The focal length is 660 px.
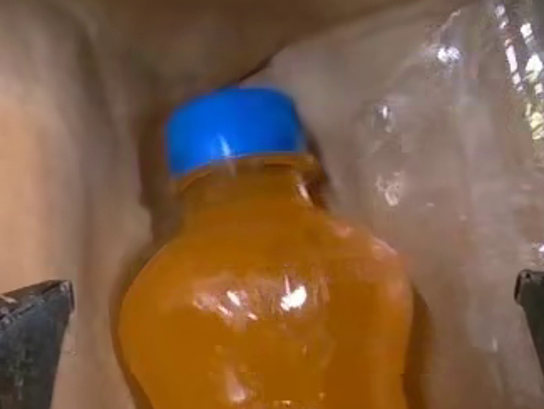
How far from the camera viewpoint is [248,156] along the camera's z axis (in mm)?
128

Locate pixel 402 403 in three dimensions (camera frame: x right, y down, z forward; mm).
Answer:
(23, 35, 116)

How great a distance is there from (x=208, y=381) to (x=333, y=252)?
0.032 m

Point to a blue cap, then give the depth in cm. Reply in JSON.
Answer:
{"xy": [233, 128], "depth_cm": 12.9}

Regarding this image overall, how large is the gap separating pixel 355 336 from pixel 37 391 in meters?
0.055

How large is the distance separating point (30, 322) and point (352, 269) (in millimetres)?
58

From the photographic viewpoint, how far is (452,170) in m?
0.133

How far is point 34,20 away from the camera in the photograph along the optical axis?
12.7 centimetres

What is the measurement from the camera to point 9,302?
0.265 feet

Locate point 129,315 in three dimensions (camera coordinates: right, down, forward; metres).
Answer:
(-0.026, 0.020, 0.119)

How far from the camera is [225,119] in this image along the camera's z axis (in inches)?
5.10

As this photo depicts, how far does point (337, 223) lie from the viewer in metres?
0.124

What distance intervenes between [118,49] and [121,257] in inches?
1.84

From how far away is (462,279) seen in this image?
0.423ft

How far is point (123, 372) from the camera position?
12.3cm
